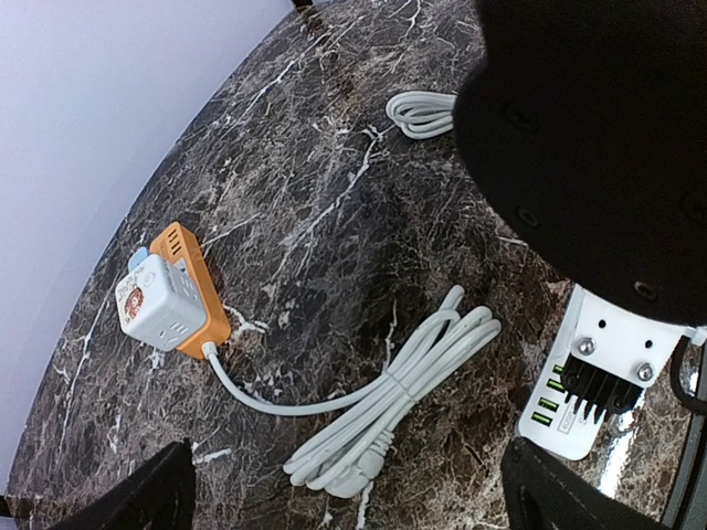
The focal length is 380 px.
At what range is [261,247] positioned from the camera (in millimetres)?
374

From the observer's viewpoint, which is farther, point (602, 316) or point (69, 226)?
point (69, 226)

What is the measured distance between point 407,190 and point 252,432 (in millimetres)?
251

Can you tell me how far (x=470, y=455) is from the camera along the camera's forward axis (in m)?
0.220

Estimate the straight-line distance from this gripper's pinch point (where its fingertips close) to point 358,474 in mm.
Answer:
139

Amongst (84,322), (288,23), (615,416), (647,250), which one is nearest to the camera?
(647,250)

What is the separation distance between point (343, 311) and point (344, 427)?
104mm

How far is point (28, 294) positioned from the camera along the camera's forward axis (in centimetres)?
42.8

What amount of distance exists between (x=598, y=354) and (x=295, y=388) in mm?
229

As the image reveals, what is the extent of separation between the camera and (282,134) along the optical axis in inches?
17.93

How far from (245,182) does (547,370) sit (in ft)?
1.221

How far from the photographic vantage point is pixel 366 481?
0.694 feet

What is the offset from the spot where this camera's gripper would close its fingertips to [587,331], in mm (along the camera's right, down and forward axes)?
(85, -30, 24)

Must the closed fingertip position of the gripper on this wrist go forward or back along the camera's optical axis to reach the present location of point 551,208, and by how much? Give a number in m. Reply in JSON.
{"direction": "back", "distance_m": 0.035}

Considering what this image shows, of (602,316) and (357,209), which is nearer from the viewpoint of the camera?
(602,316)

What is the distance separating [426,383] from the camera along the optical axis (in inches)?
9.17

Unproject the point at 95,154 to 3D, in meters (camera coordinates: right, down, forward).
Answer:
(-0.382, -0.173, 0.480)

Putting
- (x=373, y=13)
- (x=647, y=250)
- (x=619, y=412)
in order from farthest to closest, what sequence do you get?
(x=373, y=13) → (x=619, y=412) → (x=647, y=250)

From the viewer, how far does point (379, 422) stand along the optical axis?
22.2 cm

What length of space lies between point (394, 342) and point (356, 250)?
92 millimetres

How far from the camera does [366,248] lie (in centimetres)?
32.6

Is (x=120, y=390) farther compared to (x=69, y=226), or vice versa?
(x=69, y=226)

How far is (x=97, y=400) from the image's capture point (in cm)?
37.1

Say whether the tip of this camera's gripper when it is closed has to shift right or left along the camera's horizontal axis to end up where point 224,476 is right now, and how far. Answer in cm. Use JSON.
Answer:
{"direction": "left", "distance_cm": 10.2}

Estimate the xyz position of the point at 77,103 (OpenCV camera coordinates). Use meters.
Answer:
(-0.397, -0.243, 0.432)

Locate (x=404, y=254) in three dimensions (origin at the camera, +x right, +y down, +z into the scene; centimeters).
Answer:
(5.0, -1.0, 31.0)

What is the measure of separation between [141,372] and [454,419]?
320mm
